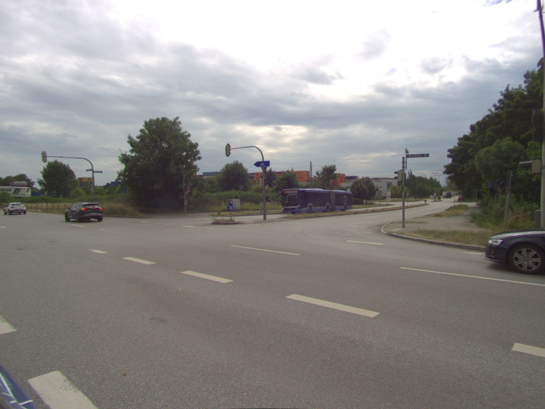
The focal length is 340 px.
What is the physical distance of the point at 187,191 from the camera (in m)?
33.5

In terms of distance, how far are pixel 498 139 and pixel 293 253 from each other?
80.0ft

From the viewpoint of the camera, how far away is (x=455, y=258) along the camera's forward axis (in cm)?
915

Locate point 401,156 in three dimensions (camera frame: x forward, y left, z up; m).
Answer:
(18.55, -7.02, 2.53)

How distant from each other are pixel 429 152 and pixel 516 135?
50.5 ft

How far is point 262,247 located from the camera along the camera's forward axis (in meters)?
11.1

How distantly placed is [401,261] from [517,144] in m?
23.2

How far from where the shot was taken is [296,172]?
63.7m

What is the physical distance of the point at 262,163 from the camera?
25.9 meters

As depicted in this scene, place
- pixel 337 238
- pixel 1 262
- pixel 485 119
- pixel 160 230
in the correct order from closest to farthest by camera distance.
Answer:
pixel 1 262, pixel 337 238, pixel 160 230, pixel 485 119

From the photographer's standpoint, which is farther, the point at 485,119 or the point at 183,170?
the point at 183,170

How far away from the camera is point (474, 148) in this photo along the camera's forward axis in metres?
30.2

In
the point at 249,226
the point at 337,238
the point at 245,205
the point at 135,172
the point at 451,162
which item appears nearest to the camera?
the point at 337,238

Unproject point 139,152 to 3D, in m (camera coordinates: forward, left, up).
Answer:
(36.12, 14.24, 5.36)

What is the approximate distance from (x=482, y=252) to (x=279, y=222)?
15103 mm

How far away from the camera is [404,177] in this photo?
61.6 feet

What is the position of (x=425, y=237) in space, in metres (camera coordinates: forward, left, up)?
(12.92, -5.76, -1.21)

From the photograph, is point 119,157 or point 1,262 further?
point 119,157

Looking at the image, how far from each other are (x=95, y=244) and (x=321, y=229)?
10720 millimetres

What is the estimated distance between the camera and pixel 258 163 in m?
26.1

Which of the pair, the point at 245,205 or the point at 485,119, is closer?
the point at 485,119

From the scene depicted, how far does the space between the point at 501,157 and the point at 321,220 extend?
14392 millimetres

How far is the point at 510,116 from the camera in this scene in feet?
94.0
